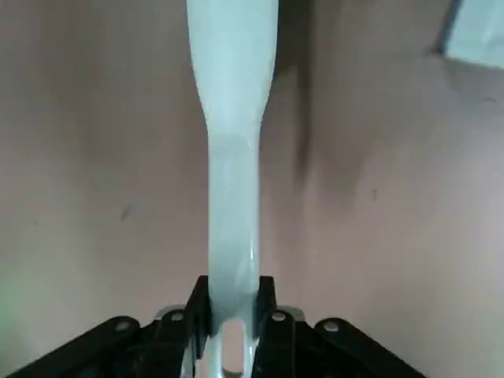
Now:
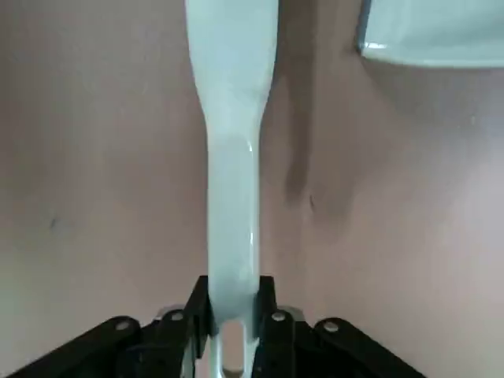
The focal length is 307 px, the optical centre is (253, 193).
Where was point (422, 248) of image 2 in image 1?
[468, 233]
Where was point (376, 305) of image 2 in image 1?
[420, 285]
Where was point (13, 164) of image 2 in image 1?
[91, 156]
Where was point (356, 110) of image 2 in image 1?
[422, 108]
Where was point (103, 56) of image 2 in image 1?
[190, 54]
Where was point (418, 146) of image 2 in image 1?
[475, 141]
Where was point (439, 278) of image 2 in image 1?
[481, 260]
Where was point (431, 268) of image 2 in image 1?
[474, 252]
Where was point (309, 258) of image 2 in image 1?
[364, 243]
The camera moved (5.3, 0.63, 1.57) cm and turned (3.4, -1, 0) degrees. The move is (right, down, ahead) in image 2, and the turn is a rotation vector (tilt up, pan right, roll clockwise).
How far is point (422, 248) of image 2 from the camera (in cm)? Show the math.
In image 1: (468, 233)
Lens distortion: small
Corrected for the turn = (468, 233) rotated by (-3.4, 1, 0) degrees = (478, 252)
Parallax in x = 478 - 422 = 56 px
Pixels from centre = 478 - 253 = 225 px
Depth = (focal length * move right - pixels from centre * move ahead) / parallax = (307 * 5.3 - 225 * 1.57) / 56 = (1627.1 - 353.25) / 56 = 1273.85 / 56 = 22.7 cm
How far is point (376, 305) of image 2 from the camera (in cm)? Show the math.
In image 1: (420, 285)
Lens distortion: small
Corrected for the turn = (420, 285) rotated by (-3.4, 1, 0) degrees = (430, 306)
Parallax in x = 430 - 376 = 54 px
Pixels from centre = 430 - 253 = 177 px
Depth = (focal length * move right - pixels from centre * move ahead) / parallax = (307 * 5.3 - 177 * 1.57) / 54 = (1627.1 - 277.89) / 54 = 1349.21 / 54 = 25.0 cm
